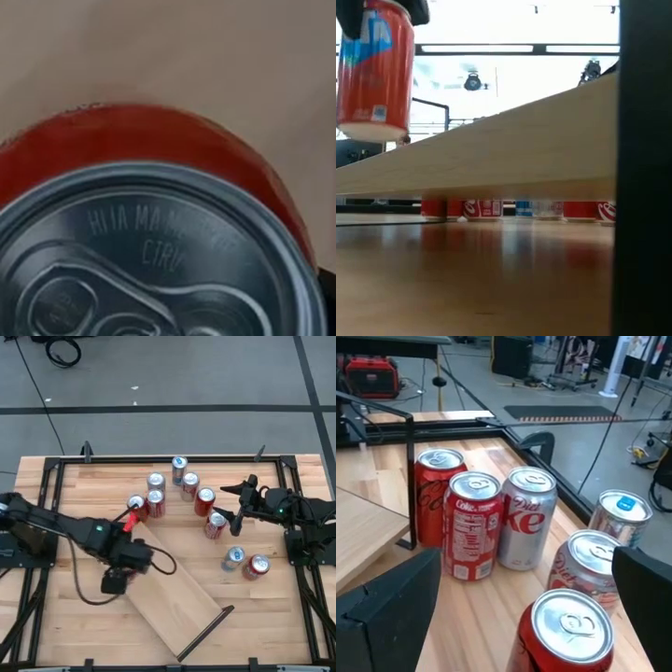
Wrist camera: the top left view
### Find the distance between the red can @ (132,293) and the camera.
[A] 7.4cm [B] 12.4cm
A

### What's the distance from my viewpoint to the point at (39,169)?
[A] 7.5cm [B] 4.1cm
A

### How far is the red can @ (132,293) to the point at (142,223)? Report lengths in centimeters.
1.0cm

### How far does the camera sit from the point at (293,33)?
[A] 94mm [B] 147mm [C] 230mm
C

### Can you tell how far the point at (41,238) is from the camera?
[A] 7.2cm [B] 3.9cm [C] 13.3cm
A

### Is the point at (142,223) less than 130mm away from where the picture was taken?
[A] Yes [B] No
A

